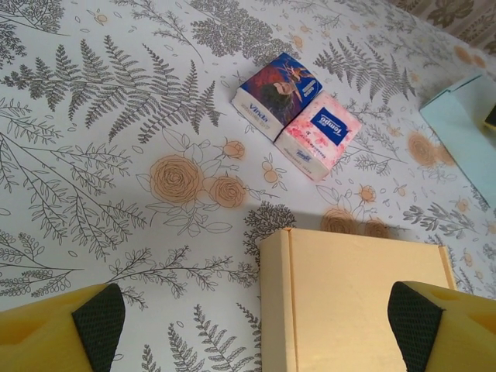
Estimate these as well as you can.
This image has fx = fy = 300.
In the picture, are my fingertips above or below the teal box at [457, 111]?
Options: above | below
below
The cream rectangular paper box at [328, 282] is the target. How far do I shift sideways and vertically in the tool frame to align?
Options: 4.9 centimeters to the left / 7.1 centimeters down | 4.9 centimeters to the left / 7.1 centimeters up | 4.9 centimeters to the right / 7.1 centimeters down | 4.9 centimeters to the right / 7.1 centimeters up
4.9 centimeters to the right / 7.1 centimeters down
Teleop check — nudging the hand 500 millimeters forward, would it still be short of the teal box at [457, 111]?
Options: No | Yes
No
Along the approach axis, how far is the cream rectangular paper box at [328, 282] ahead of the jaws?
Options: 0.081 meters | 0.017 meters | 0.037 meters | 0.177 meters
0.081 meters
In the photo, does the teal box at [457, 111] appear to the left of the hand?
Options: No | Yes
No
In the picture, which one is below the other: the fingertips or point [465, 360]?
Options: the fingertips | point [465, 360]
point [465, 360]
